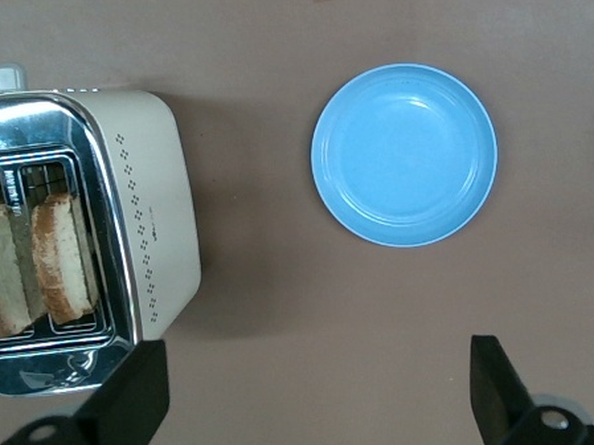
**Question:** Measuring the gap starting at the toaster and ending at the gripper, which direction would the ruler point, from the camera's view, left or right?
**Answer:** right

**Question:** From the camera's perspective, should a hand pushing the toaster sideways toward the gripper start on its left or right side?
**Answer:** left

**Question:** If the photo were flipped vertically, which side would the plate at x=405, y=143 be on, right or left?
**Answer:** right

